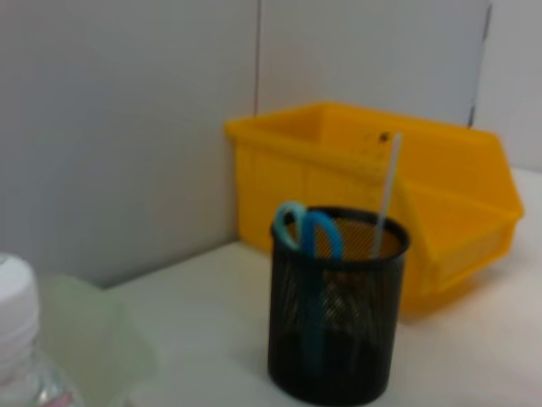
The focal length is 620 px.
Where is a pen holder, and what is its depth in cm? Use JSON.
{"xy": [336, 306], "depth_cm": 36.5}
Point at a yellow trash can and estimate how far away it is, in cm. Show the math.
Position in the image: (461, 203)
Opposite edges: (234, 185), (513, 235)
Size in the image = √((513 − 234)² + (235 − 185)²) = 283 px
True size ≈ 24.3 cm
Distance from the camera = focal length × true size / size in the image = 620 × 24.3 / 283 = 53.2 cm
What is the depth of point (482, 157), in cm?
53.3
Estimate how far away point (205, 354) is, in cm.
45.1
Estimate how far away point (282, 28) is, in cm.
58.3
